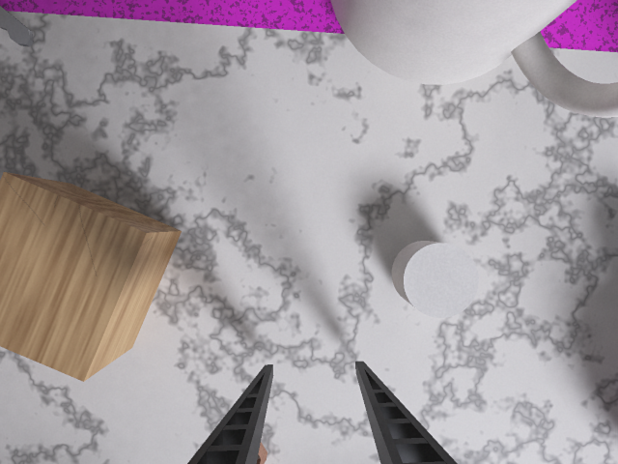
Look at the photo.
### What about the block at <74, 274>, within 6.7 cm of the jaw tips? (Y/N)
N

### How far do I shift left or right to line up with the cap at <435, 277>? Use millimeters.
right: 43 mm

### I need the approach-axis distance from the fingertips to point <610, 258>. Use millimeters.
around 8 mm

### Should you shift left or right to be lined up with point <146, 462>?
left

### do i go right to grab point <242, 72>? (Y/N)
N

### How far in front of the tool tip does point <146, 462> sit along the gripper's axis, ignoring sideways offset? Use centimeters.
around 0.7 cm

